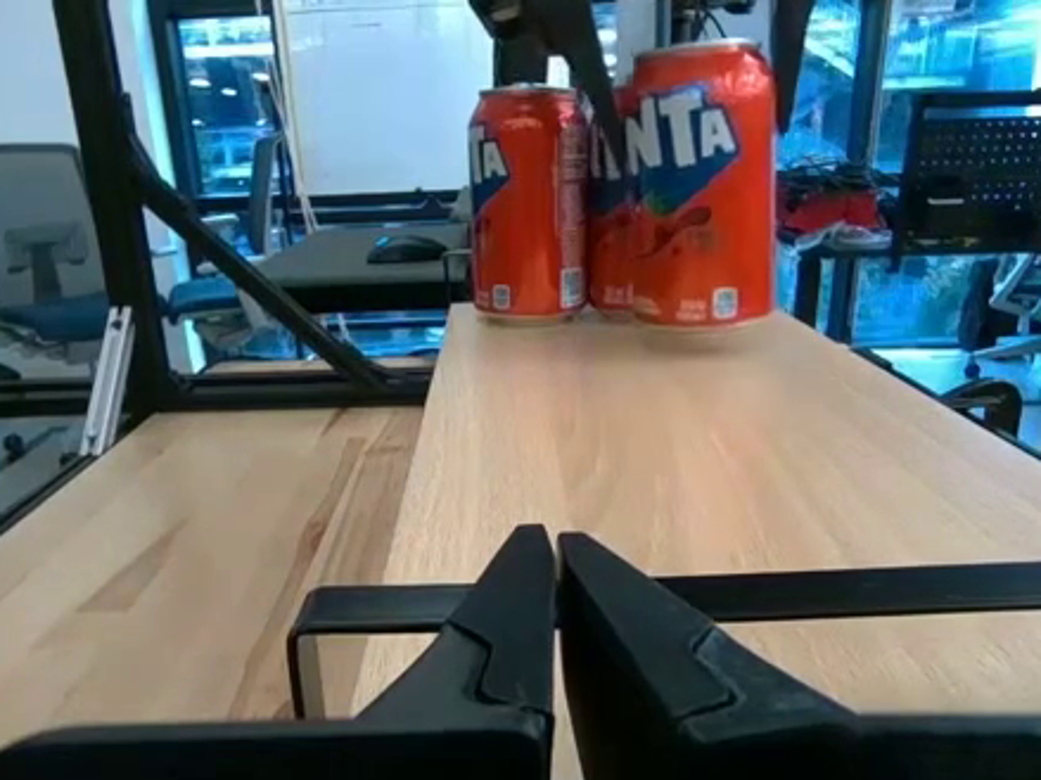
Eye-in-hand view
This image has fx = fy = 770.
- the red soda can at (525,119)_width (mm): 56
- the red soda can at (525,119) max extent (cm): 11.6
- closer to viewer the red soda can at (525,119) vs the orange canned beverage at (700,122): orange canned beverage
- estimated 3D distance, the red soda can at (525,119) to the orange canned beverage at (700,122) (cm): 9.4
